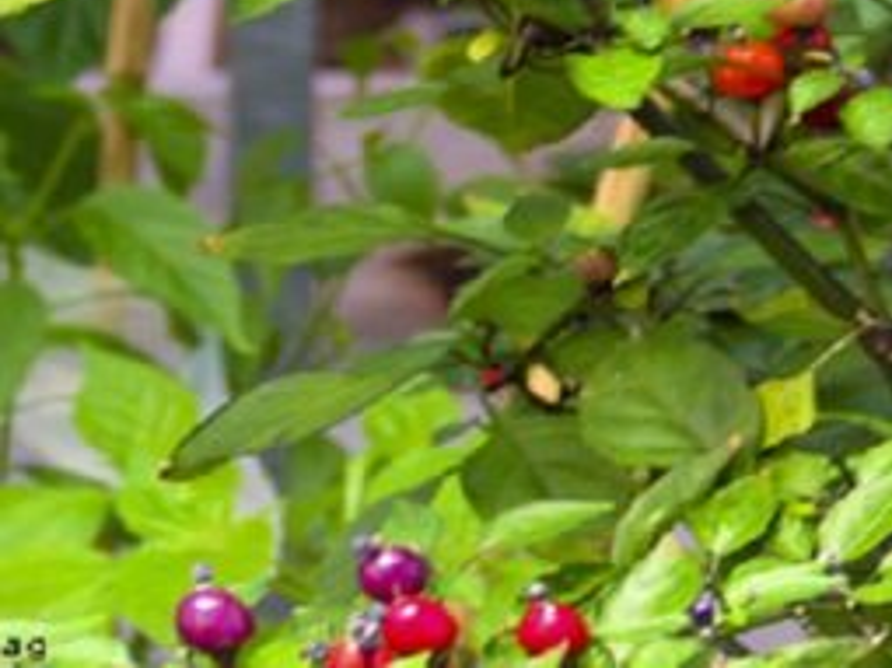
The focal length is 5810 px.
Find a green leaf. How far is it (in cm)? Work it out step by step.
Location: (302, 407)
Endpoints: (166, 470), (449, 344)
Span in the image = √((449 − 166)² + (470 − 344)²) = 310 px
Real span ≈ 6.8 cm
Depth = focal length × real span ÷ span in the image = 5810 × 6.8 ÷ 310 = 127.4 cm
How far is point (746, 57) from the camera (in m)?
1.234
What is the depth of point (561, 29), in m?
1.207
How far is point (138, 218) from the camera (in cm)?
174.0
